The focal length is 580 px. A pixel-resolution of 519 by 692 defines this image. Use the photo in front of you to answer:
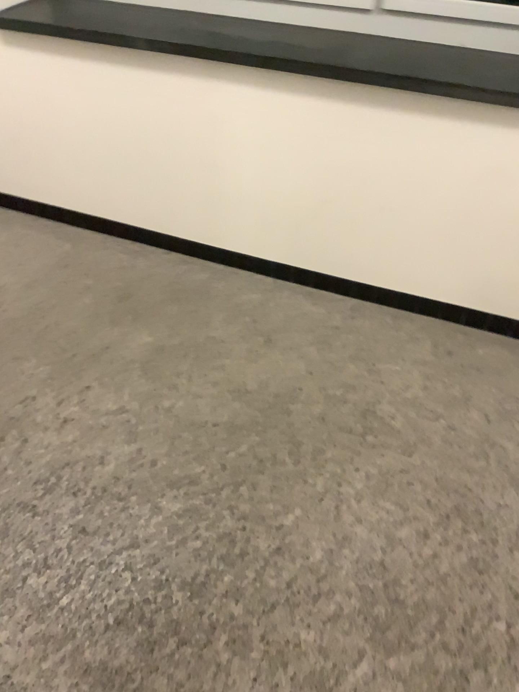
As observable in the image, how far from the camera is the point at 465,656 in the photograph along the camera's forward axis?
156cm

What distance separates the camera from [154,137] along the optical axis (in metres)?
2.53

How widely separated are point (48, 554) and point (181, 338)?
104 centimetres

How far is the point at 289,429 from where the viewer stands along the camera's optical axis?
7.01 feet

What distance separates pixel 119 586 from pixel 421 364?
1.44m

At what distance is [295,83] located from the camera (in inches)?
82.8

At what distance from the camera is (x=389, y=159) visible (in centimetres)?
219

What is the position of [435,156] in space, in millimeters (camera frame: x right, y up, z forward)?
(650, 668, 2117)

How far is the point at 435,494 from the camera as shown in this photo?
194 cm

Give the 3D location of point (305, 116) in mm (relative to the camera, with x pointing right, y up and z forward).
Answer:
(180, 851, 2205)

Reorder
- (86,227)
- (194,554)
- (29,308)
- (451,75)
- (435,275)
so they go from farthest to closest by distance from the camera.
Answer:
(86,227), (29,308), (435,275), (451,75), (194,554)

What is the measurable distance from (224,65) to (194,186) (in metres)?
0.57

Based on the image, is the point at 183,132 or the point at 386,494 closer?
the point at 386,494

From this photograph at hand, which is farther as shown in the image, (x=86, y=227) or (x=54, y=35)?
(x=86, y=227)

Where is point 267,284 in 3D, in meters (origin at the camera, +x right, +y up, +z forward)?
(0.04, 0.27, 2.79)

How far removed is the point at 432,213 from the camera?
226cm

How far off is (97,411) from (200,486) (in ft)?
1.74

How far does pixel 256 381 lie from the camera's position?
7.61 feet

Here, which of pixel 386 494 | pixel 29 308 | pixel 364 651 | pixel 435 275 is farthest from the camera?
pixel 29 308

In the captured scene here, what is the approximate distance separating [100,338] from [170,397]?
0.48m

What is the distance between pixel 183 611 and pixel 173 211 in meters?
1.78

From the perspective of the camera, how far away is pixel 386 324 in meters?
2.58

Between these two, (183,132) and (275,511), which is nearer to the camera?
(275,511)
